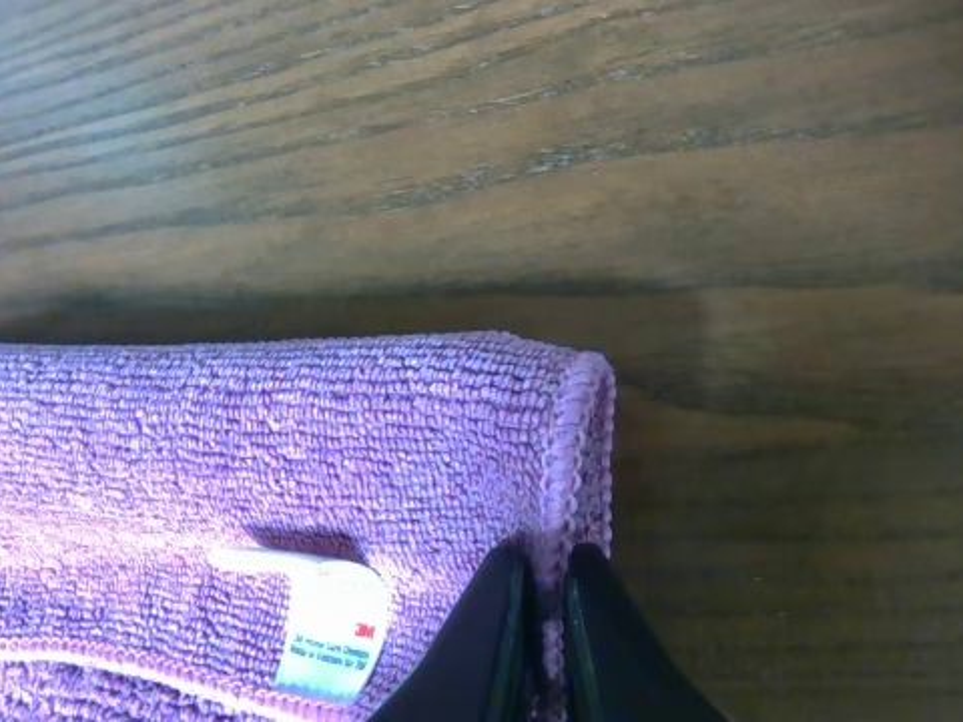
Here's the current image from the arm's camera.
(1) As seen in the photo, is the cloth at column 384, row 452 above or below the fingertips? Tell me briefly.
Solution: The cloth at column 384, row 452 appears above the fingertips in the photo.
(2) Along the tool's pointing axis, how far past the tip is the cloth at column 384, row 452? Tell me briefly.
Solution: That'd be 0.7 in.
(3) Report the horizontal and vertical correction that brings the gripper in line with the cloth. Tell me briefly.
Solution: Just 1.0 in to the left and 0.5 in up.
